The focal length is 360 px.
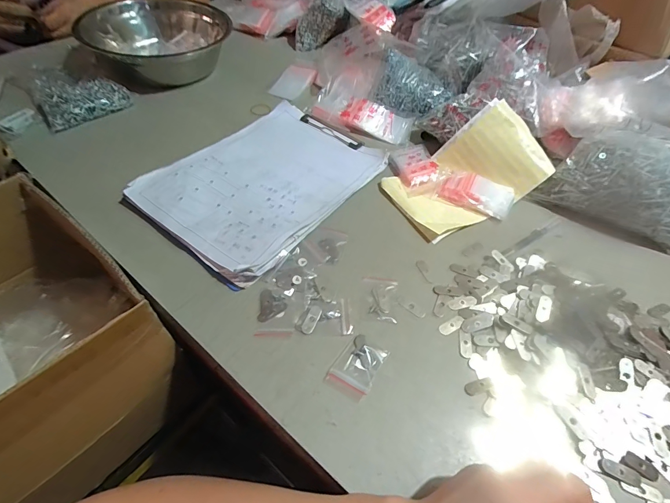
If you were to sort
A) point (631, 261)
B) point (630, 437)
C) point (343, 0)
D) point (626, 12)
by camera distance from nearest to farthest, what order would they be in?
1. point (630, 437)
2. point (631, 261)
3. point (626, 12)
4. point (343, 0)

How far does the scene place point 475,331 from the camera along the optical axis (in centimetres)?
38.2

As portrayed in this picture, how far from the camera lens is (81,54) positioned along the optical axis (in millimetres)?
605

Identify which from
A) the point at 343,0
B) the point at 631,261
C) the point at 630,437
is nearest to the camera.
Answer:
the point at 630,437

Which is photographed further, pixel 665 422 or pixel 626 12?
pixel 626 12

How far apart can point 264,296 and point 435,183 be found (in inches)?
11.19

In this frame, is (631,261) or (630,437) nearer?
(630,437)

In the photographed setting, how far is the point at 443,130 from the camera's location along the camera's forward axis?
540 mm

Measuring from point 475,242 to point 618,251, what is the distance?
188mm

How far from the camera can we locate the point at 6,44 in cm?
76.1

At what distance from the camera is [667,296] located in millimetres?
429

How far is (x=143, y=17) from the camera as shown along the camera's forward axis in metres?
0.643

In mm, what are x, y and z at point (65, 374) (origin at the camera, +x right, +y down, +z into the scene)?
(-219, 100, 294)

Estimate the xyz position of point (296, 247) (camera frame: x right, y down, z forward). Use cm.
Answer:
(-4.5, -0.5, 43.0)

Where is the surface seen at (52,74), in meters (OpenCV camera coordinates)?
(-0.461, -0.289, 0.592)

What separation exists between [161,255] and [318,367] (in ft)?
0.699

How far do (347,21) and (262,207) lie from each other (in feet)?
1.605

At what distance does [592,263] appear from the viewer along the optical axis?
0.455 meters

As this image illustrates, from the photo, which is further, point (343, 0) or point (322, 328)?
point (343, 0)

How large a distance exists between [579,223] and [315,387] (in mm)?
420

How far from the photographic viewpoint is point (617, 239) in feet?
1.590

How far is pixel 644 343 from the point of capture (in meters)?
0.372

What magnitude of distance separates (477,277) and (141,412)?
405 millimetres
